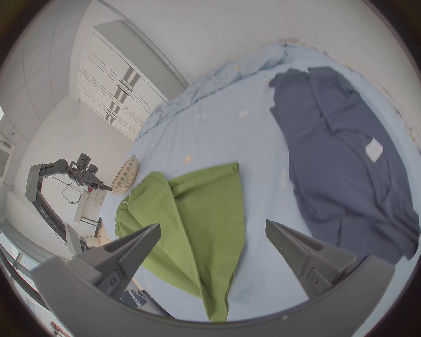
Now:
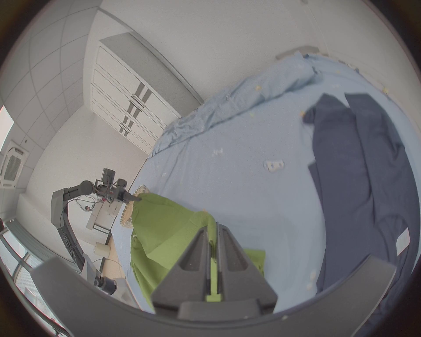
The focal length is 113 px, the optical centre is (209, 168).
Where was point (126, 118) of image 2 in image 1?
[113, 103]
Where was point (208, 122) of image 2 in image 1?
[194, 98]
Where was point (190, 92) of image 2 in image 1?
[177, 78]
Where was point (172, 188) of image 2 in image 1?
[160, 150]
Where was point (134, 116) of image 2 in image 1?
[121, 101]
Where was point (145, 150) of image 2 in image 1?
[130, 136]
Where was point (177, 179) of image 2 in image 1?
[164, 143]
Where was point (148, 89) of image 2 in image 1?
[137, 73]
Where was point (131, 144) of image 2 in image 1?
[116, 131]
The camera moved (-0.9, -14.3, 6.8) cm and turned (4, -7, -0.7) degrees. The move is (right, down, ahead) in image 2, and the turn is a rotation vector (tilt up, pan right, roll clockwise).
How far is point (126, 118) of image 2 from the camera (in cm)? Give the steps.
Match in image 1: (113, 103)
Lens distortion: too large to triangulate
Depth by eye ~ 152.8 cm
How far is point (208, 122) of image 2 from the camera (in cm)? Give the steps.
Match in image 1: (194, 98)
Lens distortion: too large to triangulate
Depth by eye ~ 62.0 cm
